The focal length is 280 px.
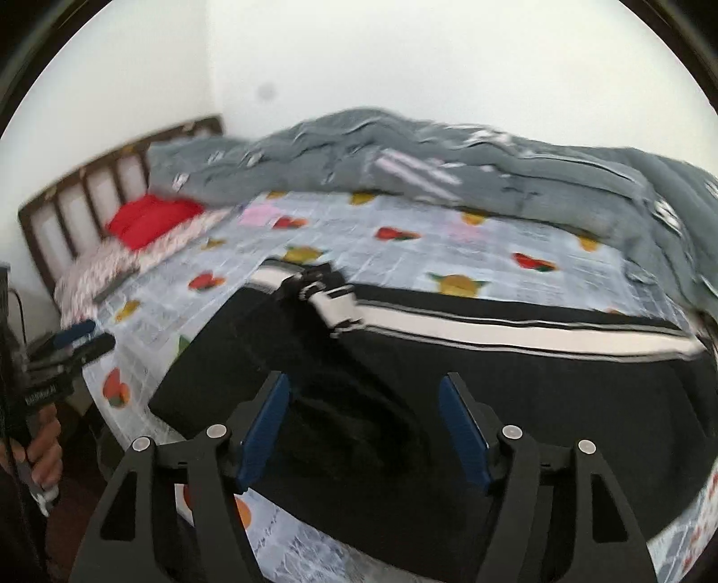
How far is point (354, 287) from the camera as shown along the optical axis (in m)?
0.33

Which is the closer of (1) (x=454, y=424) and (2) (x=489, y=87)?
(1) (x=454, y=424)

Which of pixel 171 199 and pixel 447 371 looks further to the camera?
pixel 171 199

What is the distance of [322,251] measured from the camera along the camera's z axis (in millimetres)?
445

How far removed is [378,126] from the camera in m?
0.52

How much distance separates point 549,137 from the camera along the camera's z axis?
535 millimetres

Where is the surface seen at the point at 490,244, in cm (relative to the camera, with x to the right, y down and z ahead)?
(21.9, -10.7, 43.9)

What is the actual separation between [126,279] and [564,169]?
0.92 metres

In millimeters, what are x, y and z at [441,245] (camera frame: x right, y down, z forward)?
(129, -100, 442)

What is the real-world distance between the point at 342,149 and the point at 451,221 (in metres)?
0.33

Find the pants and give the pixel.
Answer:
(494, 404)

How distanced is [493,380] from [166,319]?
0.42 metres

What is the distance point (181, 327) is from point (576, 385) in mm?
463

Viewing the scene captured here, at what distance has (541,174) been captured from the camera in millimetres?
385

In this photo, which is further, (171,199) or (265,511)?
(171,199)

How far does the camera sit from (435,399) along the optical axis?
21.6 cm

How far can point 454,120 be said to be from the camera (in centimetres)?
63.9

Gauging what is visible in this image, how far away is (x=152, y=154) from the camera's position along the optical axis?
641 millimetres
